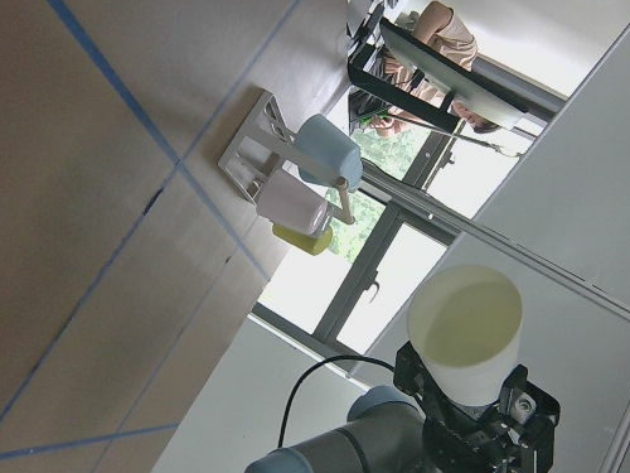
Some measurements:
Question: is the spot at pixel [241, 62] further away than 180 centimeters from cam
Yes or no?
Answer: No

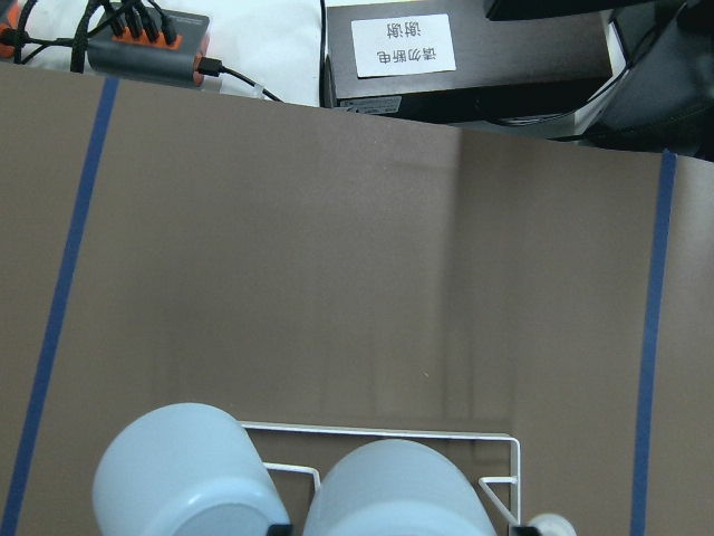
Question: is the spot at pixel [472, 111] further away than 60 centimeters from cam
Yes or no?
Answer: No

